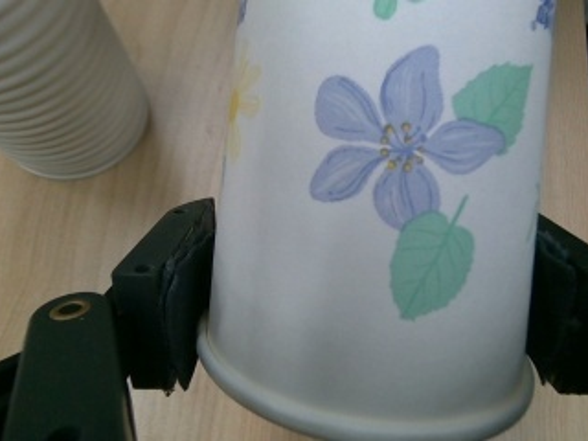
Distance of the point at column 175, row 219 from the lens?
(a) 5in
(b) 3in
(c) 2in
b
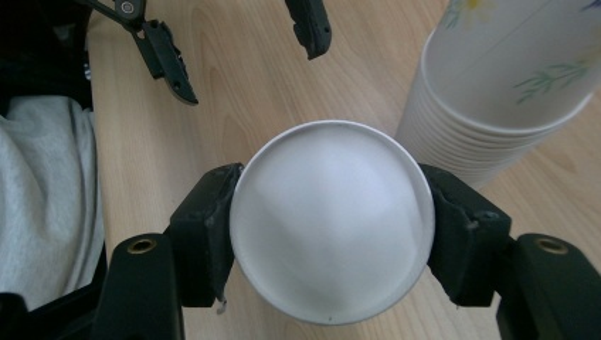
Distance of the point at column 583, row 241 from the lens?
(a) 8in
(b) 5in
a
